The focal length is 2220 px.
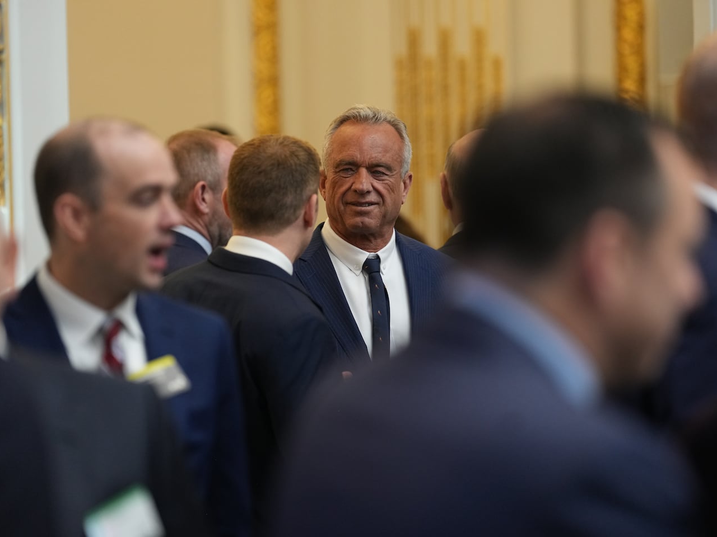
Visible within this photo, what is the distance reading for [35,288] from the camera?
186 inches

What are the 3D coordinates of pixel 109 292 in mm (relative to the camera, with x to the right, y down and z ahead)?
(-524, 51, 4677)

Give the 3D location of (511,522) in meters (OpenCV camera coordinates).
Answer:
(0.15, 0.25, 2.22)

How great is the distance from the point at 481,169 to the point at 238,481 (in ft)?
7.99

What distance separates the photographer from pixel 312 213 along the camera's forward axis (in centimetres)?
705

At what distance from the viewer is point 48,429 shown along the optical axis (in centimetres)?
334

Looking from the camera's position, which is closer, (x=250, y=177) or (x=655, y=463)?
(x=655, y=463)

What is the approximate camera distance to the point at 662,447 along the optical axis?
7.92 feet

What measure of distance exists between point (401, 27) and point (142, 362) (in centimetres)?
953

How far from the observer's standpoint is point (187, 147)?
8994 millimetres

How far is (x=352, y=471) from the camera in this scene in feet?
7.95

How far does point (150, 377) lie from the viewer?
4.62 m

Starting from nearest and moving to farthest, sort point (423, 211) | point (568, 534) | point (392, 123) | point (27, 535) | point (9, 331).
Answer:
point (568, 534) < point (27, 535) < point (9, 331) < point (392, 123) < point (423, 211)

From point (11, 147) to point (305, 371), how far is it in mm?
2797

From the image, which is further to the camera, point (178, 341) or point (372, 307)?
point (372, 307)

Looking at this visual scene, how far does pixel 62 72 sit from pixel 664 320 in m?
6.32

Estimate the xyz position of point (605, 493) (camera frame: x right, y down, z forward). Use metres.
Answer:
(0.25, 0.23, 2.24)

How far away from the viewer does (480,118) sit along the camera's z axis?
13428mm

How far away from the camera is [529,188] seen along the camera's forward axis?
2560 millimetres

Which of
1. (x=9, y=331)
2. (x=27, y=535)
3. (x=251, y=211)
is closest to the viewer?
(x=27, y=535)

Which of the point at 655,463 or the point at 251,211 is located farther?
the point at 251,211

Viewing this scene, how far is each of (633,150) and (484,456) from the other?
54 cm

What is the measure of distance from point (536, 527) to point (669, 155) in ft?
2.41
